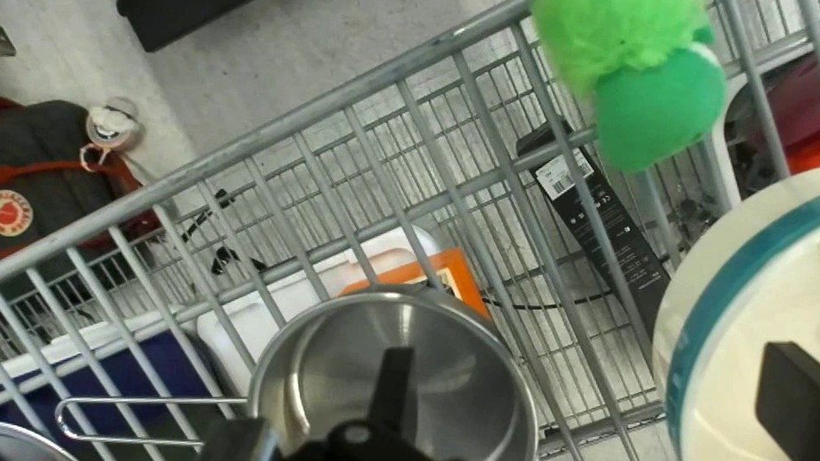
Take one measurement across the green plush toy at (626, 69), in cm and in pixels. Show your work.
True size ≈ 4.3 cm
Endpoints: (568, 86), (708, 46)
Size in pixels = √((708 - 568)² + (86 - 46)²) = 146 px
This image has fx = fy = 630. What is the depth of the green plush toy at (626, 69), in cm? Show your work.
Distance = focal length · true size / size in pixels = 630 · 4.3 / 146 = 18.6 cm
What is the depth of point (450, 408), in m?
0.240
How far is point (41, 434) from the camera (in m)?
0.267
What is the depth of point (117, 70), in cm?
93.5
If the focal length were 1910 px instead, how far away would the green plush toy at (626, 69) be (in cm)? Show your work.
Distance = focal length · true size / size in pixels = 1910 · 4.3 / 146 = 56.3 cm
